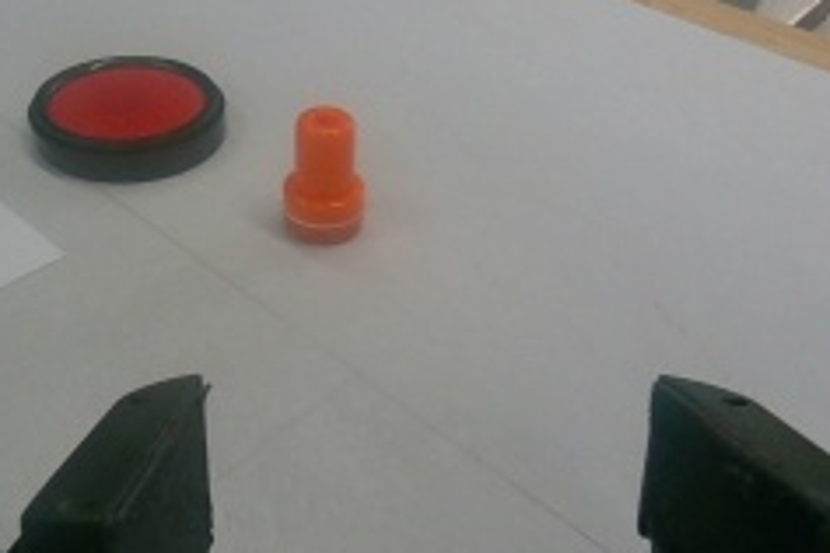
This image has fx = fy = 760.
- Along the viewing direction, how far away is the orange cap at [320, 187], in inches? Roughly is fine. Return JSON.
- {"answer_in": 9}
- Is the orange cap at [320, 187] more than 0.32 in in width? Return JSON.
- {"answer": true}
